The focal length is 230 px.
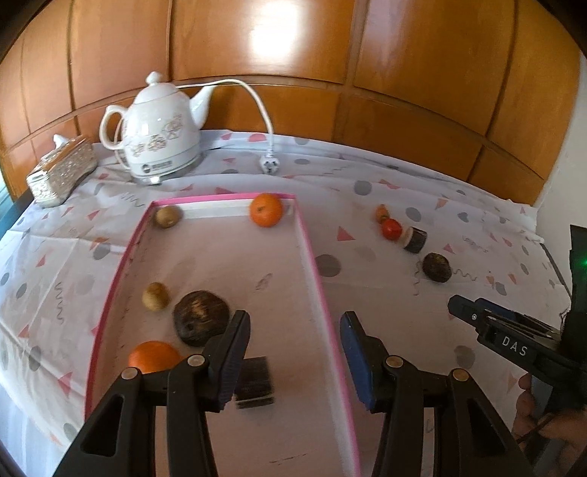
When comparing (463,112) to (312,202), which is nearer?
(312,202)

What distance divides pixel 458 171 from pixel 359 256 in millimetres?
463

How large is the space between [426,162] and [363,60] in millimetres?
282

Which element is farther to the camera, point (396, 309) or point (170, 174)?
point (170, 174)

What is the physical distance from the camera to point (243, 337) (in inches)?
3.99

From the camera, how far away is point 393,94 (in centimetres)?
38.9

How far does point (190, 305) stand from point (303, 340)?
3.76 inches

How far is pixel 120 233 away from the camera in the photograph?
9.85 inches

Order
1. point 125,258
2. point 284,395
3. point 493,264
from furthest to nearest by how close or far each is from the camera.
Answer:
1. point 493,264
2. point 125,258
3. point 284,395

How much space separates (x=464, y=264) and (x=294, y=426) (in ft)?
1.064

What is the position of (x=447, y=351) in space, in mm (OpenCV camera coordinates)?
(158, 113, 178)

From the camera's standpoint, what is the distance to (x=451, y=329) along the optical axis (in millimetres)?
199

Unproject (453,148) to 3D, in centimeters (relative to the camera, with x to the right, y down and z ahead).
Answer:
(39.2, -23.1, 44.3)

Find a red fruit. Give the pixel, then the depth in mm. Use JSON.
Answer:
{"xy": [391, 229], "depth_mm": 292}

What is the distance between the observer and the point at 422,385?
6.0cm

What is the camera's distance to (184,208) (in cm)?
27.1

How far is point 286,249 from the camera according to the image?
25.3 cm

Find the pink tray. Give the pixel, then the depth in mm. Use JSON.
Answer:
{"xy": [277, 312], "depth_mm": 196}

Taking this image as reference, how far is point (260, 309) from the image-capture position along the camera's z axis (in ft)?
0.645

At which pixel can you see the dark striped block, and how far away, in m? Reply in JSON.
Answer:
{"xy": [254, 384], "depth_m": 0.131}
